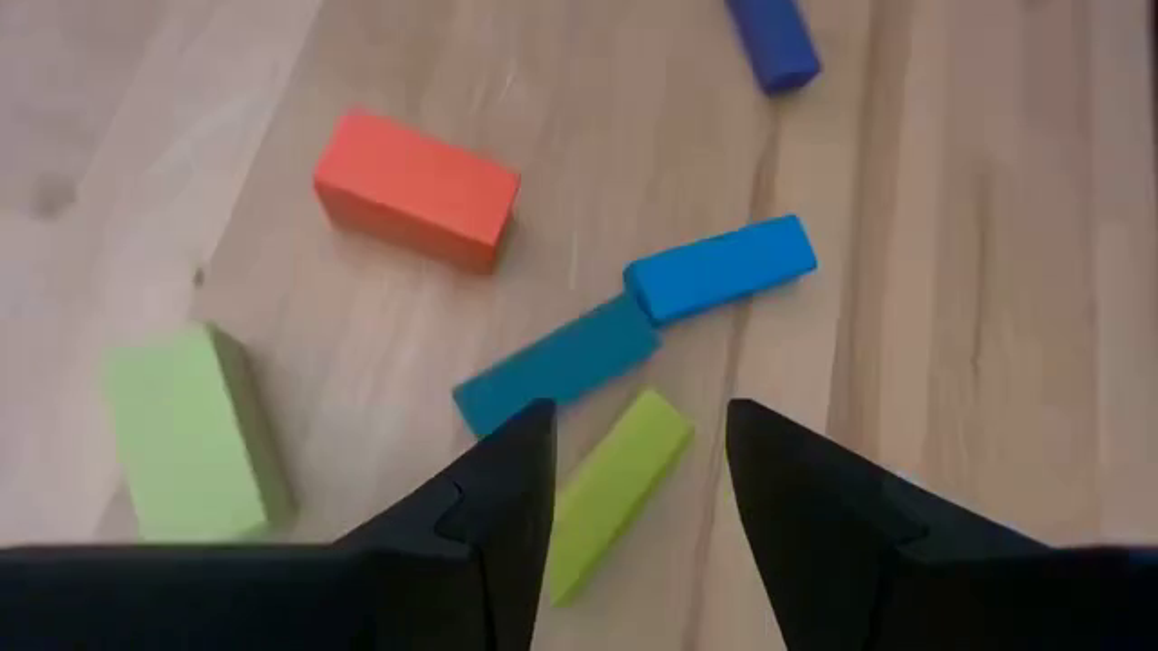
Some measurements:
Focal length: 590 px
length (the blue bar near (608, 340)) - 0.073 m
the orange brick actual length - 0.060 m
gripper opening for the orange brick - 0.038 m
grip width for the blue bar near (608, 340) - 0.024 m
